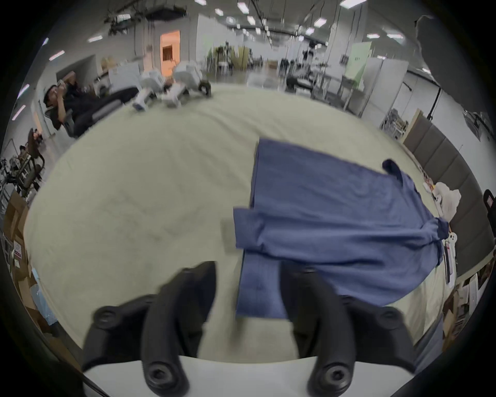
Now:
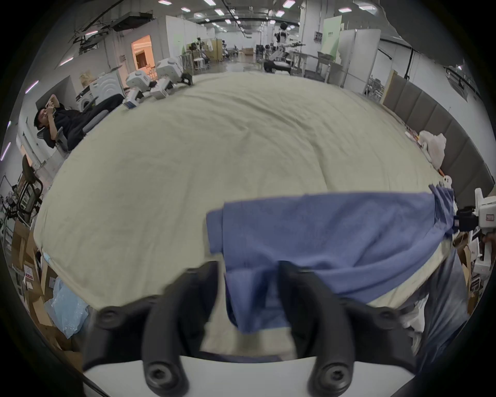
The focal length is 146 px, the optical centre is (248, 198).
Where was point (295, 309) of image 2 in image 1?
on the gripper
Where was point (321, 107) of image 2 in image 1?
[350, 155]
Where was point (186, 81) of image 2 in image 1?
[203, 89]
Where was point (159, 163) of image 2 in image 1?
[149, 228]
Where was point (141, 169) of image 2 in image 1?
[128, 227]
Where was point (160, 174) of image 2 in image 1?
[149, 248]
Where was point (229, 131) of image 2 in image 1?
[243, 192]
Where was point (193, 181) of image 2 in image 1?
hidden
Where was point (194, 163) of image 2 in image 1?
[192, 246]
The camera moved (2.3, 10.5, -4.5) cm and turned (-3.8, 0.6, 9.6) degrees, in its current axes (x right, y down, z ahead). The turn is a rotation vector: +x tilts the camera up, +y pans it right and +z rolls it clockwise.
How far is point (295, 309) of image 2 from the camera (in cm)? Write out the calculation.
In image 1: it moves with the camera, so can't triangulate
Estimated depth ≈ 7.3 cm
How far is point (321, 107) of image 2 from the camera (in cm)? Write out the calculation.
In image 1: (350, 155)
Lens distortion: too large to triangulate
Estimated depth ≈ 37.2 cm
